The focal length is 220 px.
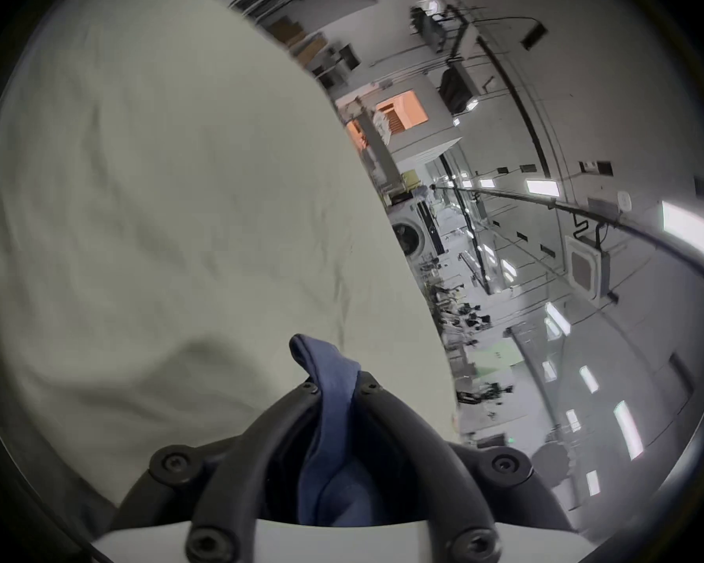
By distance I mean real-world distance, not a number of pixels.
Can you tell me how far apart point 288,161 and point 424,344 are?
0.766 m

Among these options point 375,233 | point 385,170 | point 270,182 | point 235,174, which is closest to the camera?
point 235,174

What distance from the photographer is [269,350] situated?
0.175 m

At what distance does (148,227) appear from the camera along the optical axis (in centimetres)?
10.1

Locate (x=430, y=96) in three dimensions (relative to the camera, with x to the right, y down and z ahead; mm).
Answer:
(2448, -5566, 4934)

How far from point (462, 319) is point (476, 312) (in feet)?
2.599

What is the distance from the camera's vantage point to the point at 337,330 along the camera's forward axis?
28.7 cm

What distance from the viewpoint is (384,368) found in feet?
1.282

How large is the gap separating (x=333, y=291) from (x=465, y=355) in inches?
222.14

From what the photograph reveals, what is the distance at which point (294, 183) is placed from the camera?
1.000 ft

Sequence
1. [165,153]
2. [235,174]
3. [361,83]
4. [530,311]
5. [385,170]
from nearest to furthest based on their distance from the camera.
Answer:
[165,153] < [235,174] < [385,170] < [361,83] < [530,311]

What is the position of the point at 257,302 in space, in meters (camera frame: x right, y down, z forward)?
(-0.081, 0.018, 0.181)

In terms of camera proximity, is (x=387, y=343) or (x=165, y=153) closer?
(x=165, y=153)

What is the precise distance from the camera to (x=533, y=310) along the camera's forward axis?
6184 mm

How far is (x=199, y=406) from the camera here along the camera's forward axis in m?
0.105

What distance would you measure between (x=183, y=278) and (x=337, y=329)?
0.667 ft

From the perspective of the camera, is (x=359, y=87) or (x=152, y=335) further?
(x=359, y=87)

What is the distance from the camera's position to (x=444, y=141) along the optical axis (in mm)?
5531

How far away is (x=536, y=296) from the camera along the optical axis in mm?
6001

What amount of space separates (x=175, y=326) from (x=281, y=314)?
0.104 metres

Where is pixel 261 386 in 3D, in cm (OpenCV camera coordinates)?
(-7.0, 8.4, 15.5)

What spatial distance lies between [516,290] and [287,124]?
8481 millimetres
